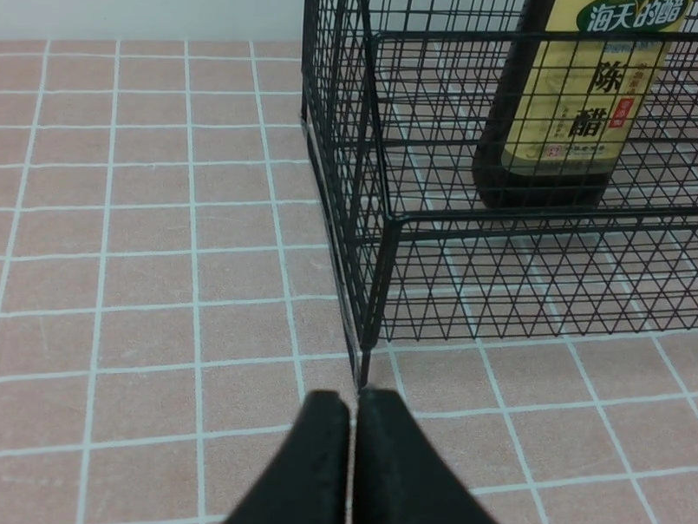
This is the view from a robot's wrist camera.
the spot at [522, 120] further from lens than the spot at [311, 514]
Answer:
Yes.
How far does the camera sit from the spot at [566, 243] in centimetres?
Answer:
46.4 cm.
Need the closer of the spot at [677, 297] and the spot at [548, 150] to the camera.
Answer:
The spot at [548, 150].
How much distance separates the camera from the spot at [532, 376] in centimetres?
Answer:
39.1 cm.
